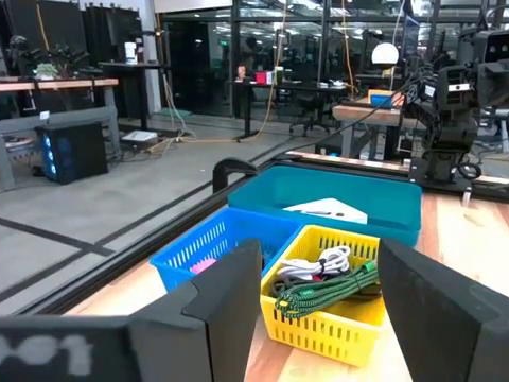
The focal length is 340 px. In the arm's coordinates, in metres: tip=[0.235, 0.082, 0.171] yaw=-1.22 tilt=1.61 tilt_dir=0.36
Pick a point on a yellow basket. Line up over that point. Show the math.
Yellow basket: pixel (316, 317)
Spot straight below the gripper: below the image
Offset right in the image ≈ 0.014 m
Offset up in the image ≈ 0.135 m
Image right, in the arm's axes = (cos(yaw), sin(yaw)) = (cos(-1.22), sin(-1.22)) = (0.344, -0.939)
Image up, in the arm's axes = (-sin(yaw), cos(yaw)) = (0.939, 0.344)
Move = offset right · image right + offset up · image up = 0.014 · (0.344, -0.939) + 0.135 · (0.939, 0.344) = (0.132, 0.033) m
Target = tip + move = (0.235, 0.082) + (0.132, 0.033) = (0.367, 0.115) m
Distance to move = √(0.132² + 0.033²) = 0.136 m
Lined up already (within 0.02 m)? 0.136 ≥ 0.02, so no
